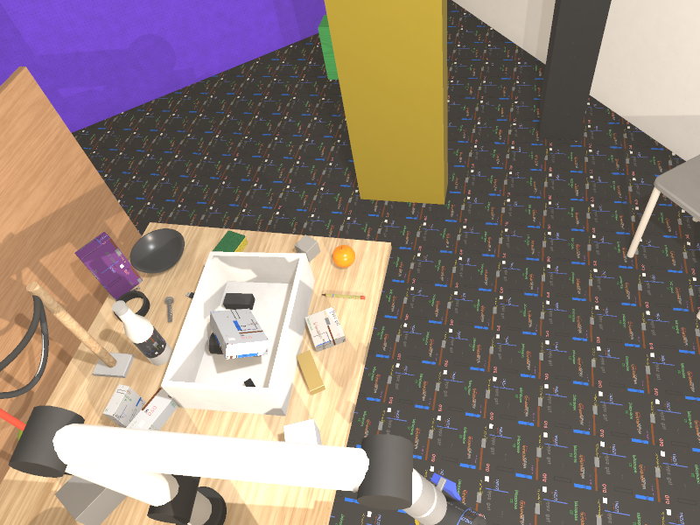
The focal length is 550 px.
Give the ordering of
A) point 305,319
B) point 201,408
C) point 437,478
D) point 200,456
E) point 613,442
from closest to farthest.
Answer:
point 200,456 < point 437,478 < point 201,408 < point 305,319 < point 613,442

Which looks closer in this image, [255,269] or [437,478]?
[437,478]

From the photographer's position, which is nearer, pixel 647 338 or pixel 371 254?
pixel 371 254

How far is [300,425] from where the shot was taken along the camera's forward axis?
1167 mm

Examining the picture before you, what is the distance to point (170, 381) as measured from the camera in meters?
1.223

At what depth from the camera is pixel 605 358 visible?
7.204ft

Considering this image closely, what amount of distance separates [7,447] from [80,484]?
0.367 m

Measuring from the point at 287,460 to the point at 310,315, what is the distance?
2.069 ft

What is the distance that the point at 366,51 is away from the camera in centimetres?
220.9

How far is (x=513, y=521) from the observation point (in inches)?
74.38

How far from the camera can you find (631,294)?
2.352 m

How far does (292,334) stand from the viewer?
130.0 centimetres

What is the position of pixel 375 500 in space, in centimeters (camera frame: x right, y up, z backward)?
(3.6, -32.9, -76.0)

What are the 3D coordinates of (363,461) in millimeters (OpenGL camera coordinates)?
(19, -278, -771)

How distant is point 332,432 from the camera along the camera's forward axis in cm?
122.4

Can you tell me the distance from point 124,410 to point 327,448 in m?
0.683

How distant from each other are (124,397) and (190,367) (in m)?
0.157
